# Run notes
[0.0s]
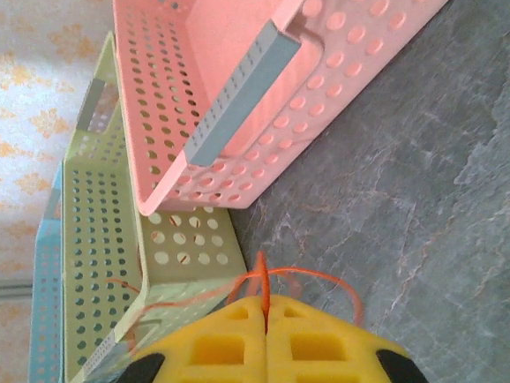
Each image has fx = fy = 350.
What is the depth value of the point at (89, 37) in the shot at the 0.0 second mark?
approximately 45.5 cm
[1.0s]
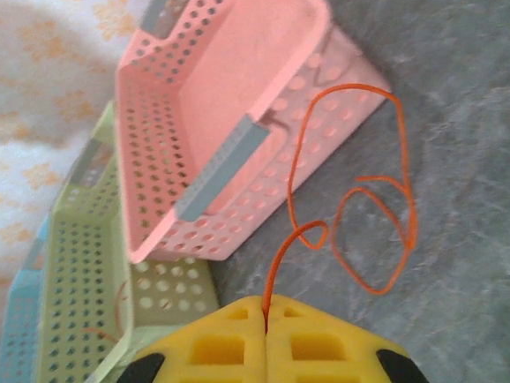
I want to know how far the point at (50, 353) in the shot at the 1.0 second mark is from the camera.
approximately 37.3 cm
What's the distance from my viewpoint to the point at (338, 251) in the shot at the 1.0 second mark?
approximately 21.9 cm
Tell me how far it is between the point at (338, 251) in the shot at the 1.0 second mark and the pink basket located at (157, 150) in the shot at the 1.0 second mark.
approximately 22.4 cm
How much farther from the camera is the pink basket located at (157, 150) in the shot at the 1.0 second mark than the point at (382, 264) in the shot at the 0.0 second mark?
18.5 cm
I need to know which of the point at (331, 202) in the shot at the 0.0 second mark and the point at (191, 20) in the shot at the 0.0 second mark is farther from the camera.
the point at (191, 20) in the shot at the 0.0 second mark
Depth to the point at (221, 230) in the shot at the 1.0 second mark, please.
approximately 25.6 cm
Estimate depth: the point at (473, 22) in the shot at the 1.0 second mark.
approximately 18.6 cm
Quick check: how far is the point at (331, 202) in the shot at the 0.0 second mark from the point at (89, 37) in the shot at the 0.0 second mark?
approximately 42.0 cm
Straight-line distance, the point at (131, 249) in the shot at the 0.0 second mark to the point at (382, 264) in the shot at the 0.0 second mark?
approximately 34.1 cm
